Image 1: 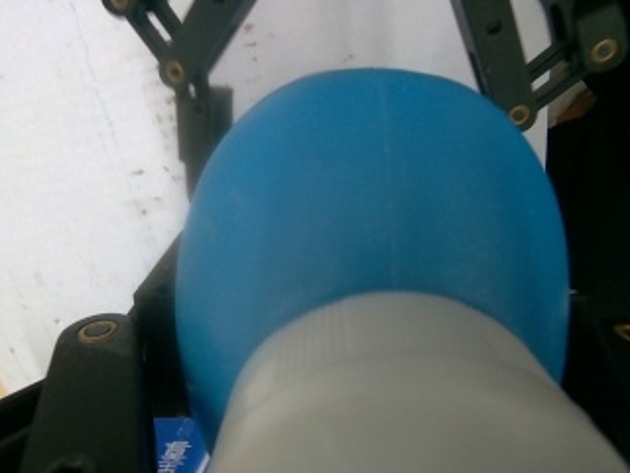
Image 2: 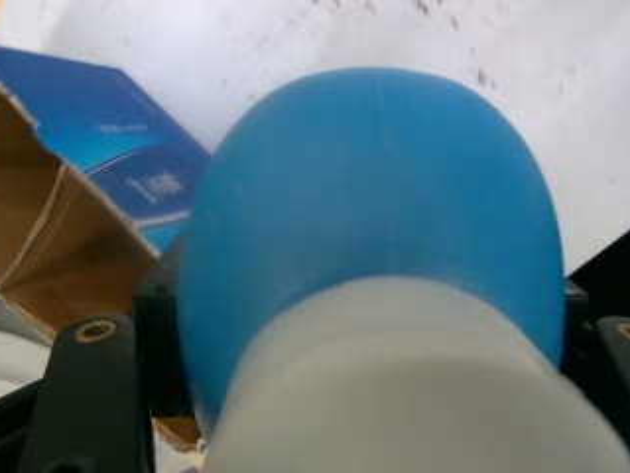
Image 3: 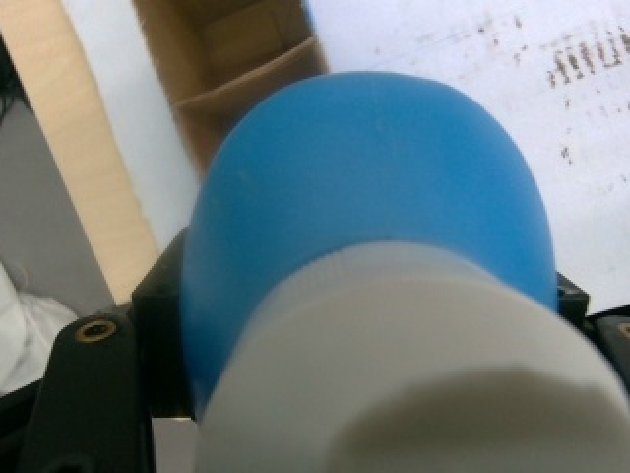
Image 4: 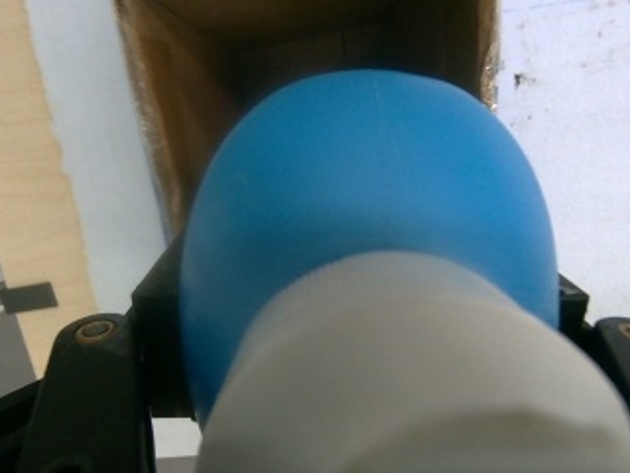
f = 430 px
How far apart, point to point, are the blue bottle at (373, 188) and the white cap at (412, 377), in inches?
About 1.4 inches.
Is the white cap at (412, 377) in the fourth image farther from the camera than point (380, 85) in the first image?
No.
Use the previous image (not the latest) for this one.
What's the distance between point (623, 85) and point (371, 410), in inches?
About 18.2 inches.
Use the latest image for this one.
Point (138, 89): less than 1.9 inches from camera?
No.
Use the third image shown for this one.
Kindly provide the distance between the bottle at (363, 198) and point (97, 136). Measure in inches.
About 18.1 inches.
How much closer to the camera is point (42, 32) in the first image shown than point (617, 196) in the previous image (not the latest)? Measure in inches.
4.9 inches.
